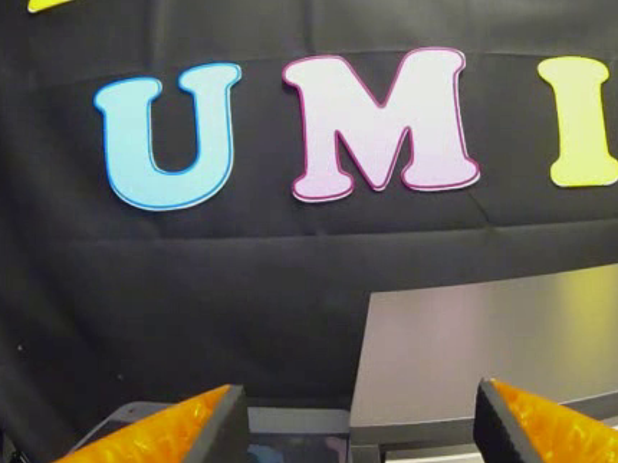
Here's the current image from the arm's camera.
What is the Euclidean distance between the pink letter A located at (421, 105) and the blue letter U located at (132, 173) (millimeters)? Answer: Roughly 603mm.
